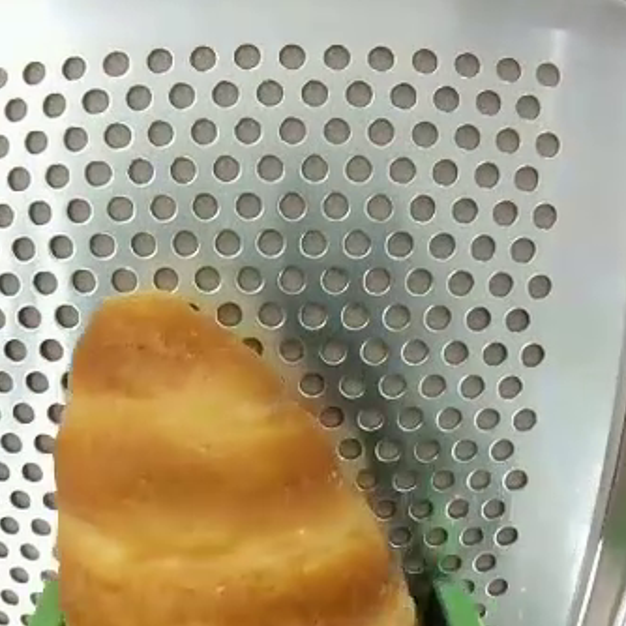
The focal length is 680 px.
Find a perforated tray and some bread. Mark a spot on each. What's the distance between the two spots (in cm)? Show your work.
Perforated tray: pixel (417, 167), depth ≈ 11.9 cm
Bread: pixel (238, 608), depth ≈ 9.8 cm
Offset in the image plane ≈ 8.2 cm
Depth offset = 11.9 - 9.8 = 2.1 cm
Distance = √(offset in the image plane² + depth offset²) = √(8.2² + 2.1²) = 8.5 cm
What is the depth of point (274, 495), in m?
0.10
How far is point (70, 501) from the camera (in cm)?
10.4
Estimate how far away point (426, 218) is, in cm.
12.3
